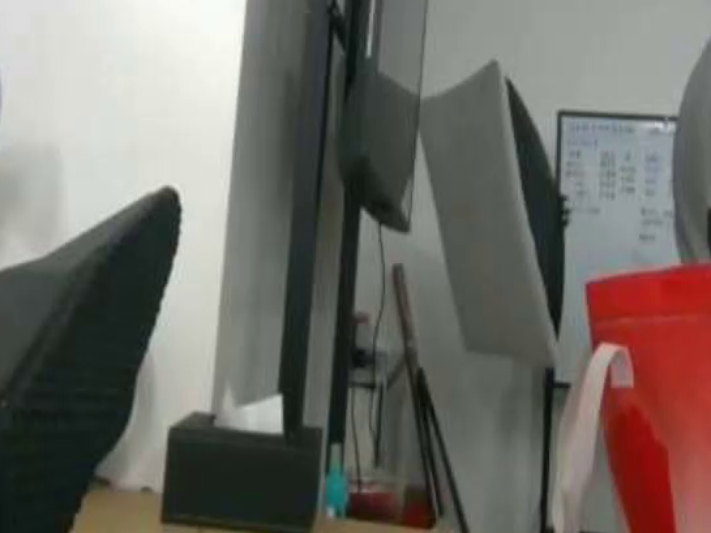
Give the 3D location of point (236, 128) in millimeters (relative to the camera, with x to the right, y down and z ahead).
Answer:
(-186, -163, 1001)

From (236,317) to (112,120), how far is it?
12.21 inches

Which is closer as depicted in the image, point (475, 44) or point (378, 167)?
point (378, 167)

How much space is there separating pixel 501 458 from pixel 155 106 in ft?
8.27

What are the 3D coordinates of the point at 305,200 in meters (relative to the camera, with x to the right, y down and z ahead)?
(-0.084, -0.086, 1.103)

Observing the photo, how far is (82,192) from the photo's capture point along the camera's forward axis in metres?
1.03

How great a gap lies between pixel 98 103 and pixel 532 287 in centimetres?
124.0

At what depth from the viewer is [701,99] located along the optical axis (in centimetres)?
117.2

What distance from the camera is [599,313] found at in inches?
18.67

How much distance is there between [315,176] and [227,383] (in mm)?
299

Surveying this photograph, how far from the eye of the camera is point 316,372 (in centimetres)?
146.2

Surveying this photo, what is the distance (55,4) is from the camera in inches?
41.39

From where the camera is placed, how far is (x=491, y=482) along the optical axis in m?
3.14

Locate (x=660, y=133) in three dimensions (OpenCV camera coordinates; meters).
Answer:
(1.318, -0.427, 2.625)

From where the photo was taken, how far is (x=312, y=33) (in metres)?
1.11

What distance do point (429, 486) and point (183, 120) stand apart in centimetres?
216.2

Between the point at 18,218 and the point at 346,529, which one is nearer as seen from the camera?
the point at 346,529

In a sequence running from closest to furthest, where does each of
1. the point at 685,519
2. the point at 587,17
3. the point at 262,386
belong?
the point at 685,519 < the point at 262,386 < the point at 587,17

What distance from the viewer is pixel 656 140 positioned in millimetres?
2625

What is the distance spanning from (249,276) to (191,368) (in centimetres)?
16.1

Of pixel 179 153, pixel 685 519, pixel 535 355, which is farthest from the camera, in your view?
pixel 535 355

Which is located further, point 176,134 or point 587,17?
point 587,17

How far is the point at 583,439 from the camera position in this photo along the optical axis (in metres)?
0.47
